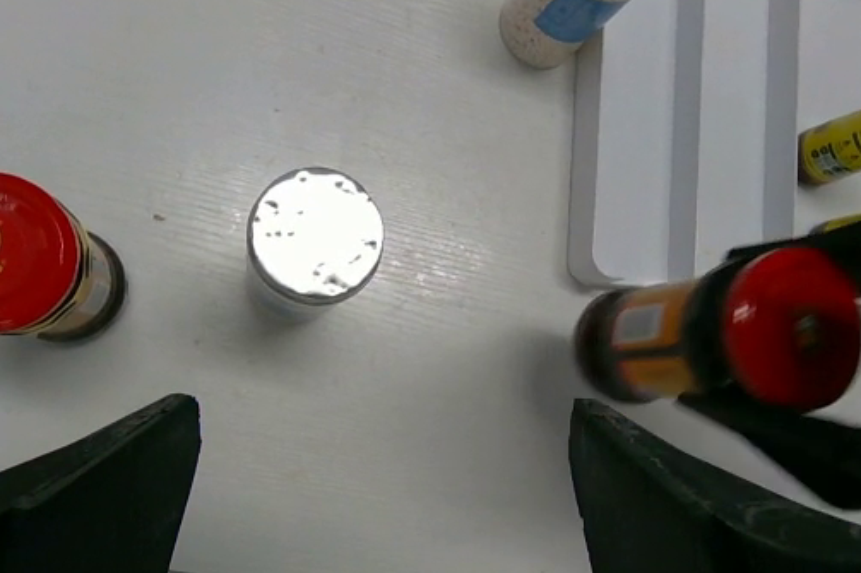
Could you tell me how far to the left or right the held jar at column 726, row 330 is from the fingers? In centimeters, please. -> right: 13.0 cm
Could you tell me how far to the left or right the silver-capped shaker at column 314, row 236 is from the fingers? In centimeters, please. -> left: 3.4 cm
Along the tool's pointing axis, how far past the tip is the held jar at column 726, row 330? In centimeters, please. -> 8.6 cm
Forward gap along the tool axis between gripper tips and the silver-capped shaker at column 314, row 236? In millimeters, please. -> 131 mm
